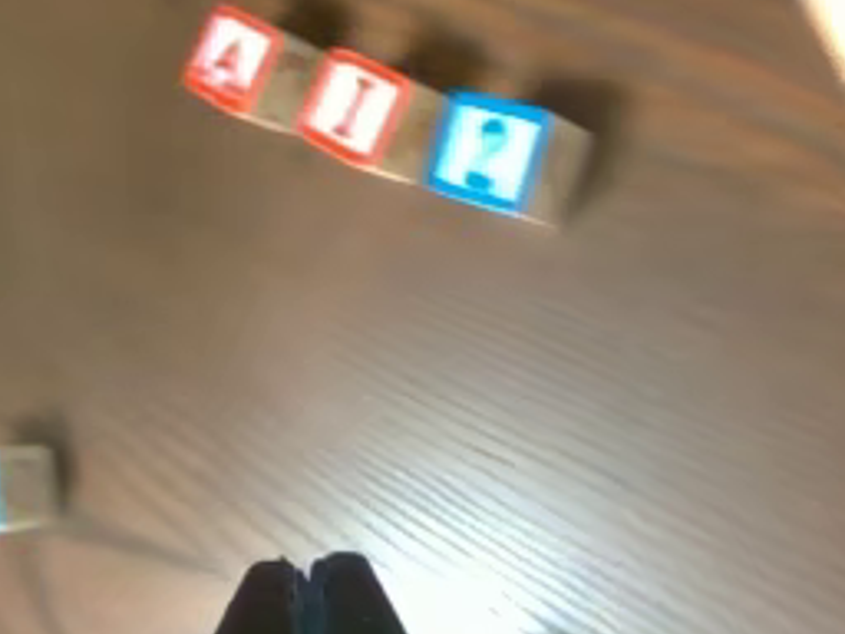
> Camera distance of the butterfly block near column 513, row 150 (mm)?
290 millimetres.
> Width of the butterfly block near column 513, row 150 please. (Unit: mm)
30 millimetres.
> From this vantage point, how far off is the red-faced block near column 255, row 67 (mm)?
347 millimetres.
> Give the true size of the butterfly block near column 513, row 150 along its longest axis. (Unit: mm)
45 millimetres.
